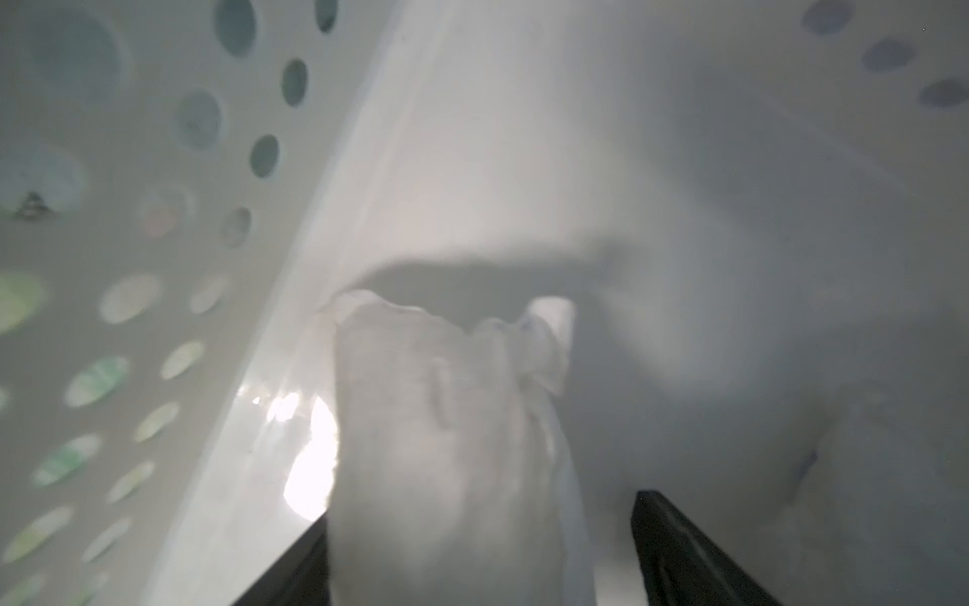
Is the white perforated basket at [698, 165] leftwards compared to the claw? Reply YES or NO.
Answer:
NO
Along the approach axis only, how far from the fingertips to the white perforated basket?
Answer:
3.4 centimetres
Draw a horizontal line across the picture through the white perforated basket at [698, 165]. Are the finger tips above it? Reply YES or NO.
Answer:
NO
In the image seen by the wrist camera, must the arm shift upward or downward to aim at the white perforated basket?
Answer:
up
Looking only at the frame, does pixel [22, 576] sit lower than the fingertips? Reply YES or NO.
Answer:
YES
